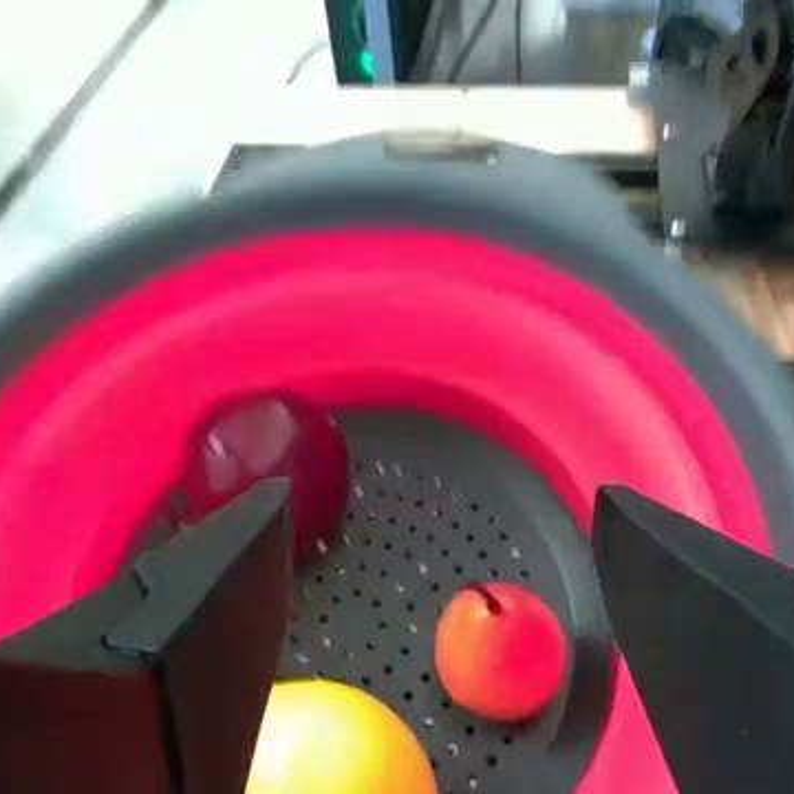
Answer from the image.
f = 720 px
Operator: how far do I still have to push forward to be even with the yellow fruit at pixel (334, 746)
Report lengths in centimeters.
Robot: Roughly 1.3 centimetres ahead of the tips.
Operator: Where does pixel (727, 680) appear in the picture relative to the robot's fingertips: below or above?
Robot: Pixel (727, 680) appears below the robot's fingertips in the picture.
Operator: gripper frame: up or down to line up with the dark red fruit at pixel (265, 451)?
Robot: Move down.
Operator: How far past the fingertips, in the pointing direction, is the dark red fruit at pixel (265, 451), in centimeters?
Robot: 7.7 centimetres more.
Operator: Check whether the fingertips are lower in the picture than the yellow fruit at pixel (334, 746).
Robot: No.
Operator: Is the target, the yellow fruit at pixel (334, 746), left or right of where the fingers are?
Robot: left
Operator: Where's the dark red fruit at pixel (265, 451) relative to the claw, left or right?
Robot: Looks like left.
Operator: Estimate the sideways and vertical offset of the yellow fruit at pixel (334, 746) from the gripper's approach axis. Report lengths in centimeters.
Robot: Shift 2.1 centimetres to the left and 5.7 centimetres down.
